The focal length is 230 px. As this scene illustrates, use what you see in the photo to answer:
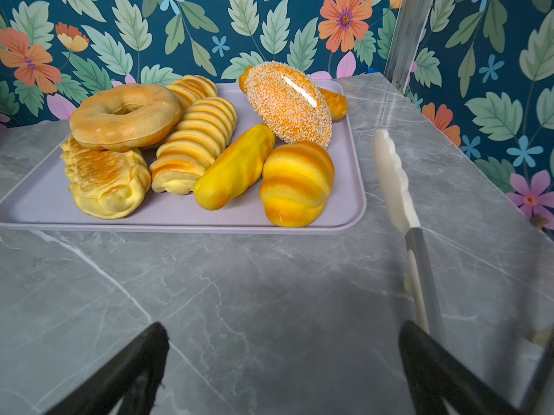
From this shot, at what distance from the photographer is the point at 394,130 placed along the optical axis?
295 millimetres

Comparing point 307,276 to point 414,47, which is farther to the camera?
point 414,47

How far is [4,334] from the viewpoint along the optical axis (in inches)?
7.06

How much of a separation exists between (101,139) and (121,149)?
1.6 centimetres

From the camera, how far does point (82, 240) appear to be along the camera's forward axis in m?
0.226

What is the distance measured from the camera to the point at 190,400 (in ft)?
0.480

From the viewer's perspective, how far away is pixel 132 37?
350 mm

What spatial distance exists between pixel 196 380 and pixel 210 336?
24 mm

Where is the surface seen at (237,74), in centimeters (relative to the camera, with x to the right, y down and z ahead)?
(-6.9, -22.0, 40.3)

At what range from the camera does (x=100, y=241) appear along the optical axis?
8.84 inches

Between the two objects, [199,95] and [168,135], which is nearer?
[168,135]

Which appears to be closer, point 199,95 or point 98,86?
point 199,95

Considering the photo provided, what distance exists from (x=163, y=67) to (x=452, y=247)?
1.504 ft

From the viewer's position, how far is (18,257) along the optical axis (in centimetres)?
22.1

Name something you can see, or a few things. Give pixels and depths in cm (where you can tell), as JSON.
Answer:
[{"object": "seeded loaf", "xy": [287, 104], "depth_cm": 22.9}, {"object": "lilac tray", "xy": [40, 205], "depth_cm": 25.9}, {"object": "ring doughnut", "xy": [125, 115]}]

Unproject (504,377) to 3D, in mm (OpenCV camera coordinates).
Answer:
(137, 96, 140)

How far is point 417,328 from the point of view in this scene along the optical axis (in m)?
0.081

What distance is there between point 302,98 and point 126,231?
211mm
